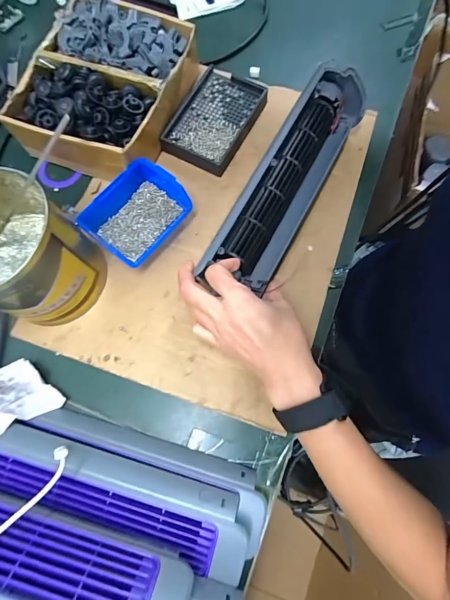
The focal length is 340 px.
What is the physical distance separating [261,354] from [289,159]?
22.5 cm

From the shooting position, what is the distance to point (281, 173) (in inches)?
14.85

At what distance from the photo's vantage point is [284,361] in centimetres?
29.0

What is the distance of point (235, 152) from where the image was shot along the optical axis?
1.449 ft

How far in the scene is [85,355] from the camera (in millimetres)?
381

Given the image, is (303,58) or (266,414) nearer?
(266,414)

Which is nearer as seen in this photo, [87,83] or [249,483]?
[249,483]

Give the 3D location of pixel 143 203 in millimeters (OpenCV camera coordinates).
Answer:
(-100, -118, 419)

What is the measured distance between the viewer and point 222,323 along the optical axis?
308mm

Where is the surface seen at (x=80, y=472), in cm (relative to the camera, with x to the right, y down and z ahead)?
(-12.9, 15.4, 30.7)

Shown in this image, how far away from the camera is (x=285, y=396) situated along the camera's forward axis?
289mm

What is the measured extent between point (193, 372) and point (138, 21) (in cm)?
42.8

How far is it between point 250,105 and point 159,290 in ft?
0.915

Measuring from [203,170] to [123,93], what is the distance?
0.412 feet

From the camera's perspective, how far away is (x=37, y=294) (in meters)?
0.319

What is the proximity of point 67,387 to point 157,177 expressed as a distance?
263 mm

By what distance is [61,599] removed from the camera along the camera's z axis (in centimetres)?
23.6

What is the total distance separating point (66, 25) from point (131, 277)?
1.068 feet

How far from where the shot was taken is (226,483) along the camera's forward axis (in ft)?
1.059

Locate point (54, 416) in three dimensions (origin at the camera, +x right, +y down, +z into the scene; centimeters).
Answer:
(-17.7, 12.0, 35.6)

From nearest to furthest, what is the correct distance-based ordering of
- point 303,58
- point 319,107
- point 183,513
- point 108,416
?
point 183,513
point 108,416
point 319,107
point 303,58

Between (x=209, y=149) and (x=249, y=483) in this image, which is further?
(x=209, y=149)

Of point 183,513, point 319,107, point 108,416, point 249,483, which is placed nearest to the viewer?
point 183,513
